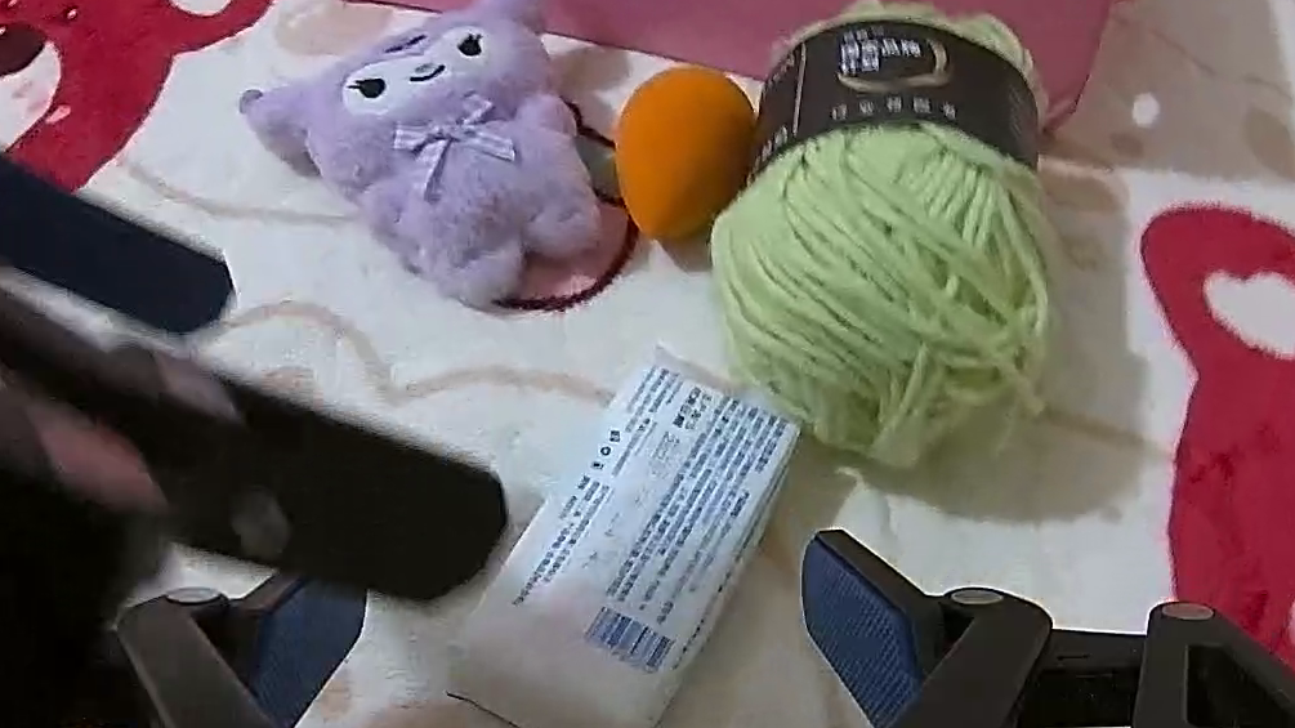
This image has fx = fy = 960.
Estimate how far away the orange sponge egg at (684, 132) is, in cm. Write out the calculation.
True size ~ 5.0 cm
Endpoints: (666, 245), (695, 65)
Apparent size = sqrt((695 - 666)**2 + (245 - 65)**2) = 182 px
Depth = focal length * true size / apparent size = 960 * 5.0 / 182 = 26.4 cm
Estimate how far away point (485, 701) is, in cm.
18.2
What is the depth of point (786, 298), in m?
0.182
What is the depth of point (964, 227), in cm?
17.4
